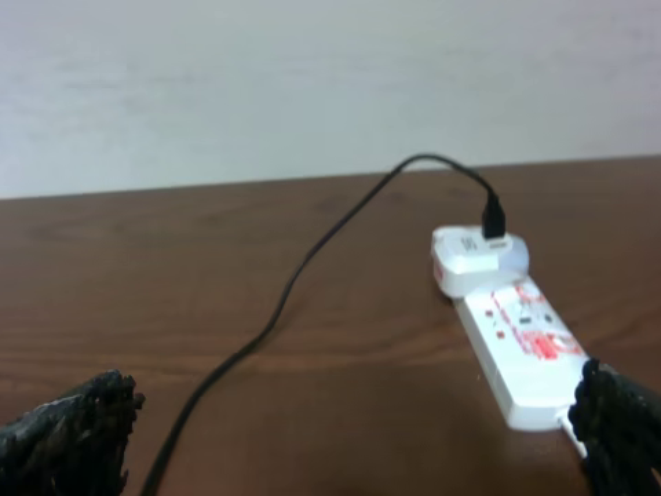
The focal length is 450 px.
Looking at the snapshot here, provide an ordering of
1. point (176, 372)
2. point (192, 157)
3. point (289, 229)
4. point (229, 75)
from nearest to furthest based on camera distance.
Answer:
point (176, 372)
point (289, 229)
point (229, 75)
point (192, 157)

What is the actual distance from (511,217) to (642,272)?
0.140 m

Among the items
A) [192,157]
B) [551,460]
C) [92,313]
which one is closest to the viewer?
[551,460]

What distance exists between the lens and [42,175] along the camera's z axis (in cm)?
60.7

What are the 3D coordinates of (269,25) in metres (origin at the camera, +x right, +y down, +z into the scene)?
(-0.071, -0.260, 0.521)

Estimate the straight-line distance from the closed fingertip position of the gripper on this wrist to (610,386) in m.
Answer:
0.053

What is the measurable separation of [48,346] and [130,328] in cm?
6.3

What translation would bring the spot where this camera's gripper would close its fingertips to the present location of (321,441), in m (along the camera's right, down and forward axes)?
(-0.008, 0.084, 0.179)

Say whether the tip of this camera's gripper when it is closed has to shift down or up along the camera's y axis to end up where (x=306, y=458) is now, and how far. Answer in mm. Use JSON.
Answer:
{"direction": "down", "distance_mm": 90}

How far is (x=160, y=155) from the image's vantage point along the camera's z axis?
1.959 ft

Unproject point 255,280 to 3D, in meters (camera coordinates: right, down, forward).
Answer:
(-0.071, 0.030, 0.425)

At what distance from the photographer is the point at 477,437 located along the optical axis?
0.876 ft

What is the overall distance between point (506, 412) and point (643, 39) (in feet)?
1.740

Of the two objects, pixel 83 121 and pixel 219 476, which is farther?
pixel 83 121

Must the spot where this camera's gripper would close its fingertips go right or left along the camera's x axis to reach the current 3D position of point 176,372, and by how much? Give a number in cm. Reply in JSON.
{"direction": "left", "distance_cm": 11.6}

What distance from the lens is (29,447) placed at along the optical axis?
67 millimetres

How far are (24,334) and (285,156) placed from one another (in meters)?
0.358

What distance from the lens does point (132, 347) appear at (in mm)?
358

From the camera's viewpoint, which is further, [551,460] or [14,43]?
[14,43]

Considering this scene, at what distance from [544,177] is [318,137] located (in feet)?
0.991

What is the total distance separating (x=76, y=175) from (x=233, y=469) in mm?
502

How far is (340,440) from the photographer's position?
10.79 inches

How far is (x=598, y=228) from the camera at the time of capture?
460 millimetres

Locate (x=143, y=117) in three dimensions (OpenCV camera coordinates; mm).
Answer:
(-237, -166, 572)

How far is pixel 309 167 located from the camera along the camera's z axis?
0.615 metres

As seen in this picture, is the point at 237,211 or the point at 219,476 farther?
the point at 237,211

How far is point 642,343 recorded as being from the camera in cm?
32.0
